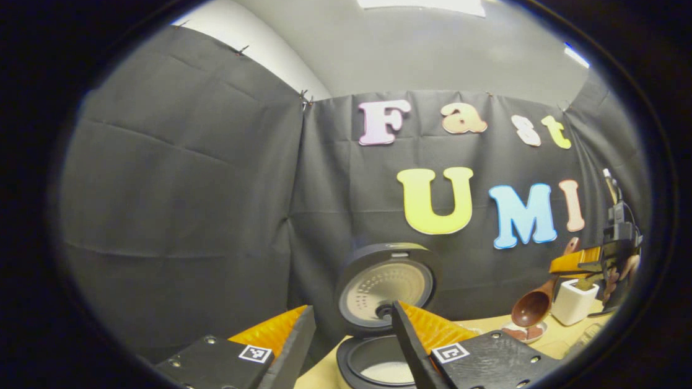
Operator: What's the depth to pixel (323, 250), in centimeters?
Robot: 88.3 centimeters
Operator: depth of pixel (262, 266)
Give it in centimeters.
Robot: 75.9 centimeters
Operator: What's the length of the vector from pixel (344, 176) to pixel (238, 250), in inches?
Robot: 25.2 inches
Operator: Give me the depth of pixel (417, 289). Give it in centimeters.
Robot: 36.9 centimeters
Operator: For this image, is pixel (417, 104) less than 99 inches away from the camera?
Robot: Yes
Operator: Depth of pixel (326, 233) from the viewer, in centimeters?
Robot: 90.2 centimeters
